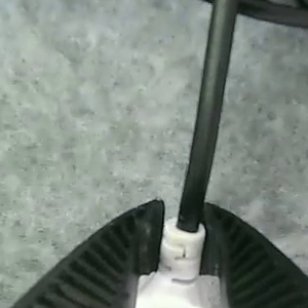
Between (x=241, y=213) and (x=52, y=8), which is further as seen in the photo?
(x=241, y=213)

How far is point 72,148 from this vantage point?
146mm

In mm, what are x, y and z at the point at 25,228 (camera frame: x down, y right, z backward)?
(25, -43, -166)

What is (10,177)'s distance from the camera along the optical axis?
0.155 m

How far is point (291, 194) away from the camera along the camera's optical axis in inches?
5.59

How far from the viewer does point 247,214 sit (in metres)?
0.149

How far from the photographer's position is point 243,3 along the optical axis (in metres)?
0.104

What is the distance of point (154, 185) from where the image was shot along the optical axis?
0.148 meters

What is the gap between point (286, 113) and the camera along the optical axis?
128 millimetres

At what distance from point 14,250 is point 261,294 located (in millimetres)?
106

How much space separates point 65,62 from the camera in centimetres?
13.0

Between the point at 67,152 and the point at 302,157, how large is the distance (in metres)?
0.072

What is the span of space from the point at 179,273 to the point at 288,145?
1.90 inches

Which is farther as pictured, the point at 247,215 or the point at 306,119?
the point at 247,215

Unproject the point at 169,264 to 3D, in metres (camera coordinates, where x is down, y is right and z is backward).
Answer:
(0.029, 0.004, -0.123)

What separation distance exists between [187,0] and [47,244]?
0.324 feet

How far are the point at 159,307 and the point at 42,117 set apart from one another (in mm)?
64

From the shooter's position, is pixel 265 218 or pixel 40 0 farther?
pixel 265 218

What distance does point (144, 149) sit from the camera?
14.2 centimetres

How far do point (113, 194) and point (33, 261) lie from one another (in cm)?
4.5

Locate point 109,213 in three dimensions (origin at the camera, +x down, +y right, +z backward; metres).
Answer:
(0.020, -0.015, -0.157)
